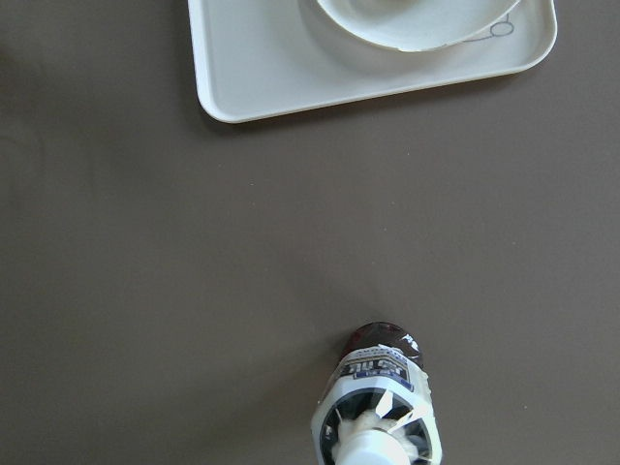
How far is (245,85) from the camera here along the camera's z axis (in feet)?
1.364

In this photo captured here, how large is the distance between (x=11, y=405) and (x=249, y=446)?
0.823 ft

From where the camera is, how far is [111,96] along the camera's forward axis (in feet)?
1.451

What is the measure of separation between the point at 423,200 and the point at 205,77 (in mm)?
230

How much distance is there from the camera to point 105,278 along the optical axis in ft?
1.428

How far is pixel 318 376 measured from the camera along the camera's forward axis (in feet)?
1.293

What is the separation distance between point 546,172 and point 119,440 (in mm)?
453

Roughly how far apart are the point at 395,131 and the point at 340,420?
25.0 cm

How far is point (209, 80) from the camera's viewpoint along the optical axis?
0.422 meters

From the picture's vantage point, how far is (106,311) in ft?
1.422

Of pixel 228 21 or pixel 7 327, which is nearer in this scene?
pixel 228 21

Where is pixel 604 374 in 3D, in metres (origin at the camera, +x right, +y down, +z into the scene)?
(0.233, 0.114, 0.354)

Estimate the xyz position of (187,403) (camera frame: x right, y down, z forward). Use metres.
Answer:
(-0.115, 0.160, 0.415)

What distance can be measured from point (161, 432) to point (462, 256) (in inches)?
12.51

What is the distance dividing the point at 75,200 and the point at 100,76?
12.6cm

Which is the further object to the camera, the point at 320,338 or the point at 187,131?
the point at 187,131

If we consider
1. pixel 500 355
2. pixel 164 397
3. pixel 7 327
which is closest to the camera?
pixel 500 355

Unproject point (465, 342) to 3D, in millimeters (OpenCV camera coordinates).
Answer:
(129, 93, 373)

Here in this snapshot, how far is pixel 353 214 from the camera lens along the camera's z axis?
1.295 feet

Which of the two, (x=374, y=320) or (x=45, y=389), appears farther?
(x=45, y=389)

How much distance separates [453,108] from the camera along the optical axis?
15.06 inches

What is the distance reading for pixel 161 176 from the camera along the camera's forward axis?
1.408 feet

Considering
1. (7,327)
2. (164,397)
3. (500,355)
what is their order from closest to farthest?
(500,355), (164,397), (7,327)
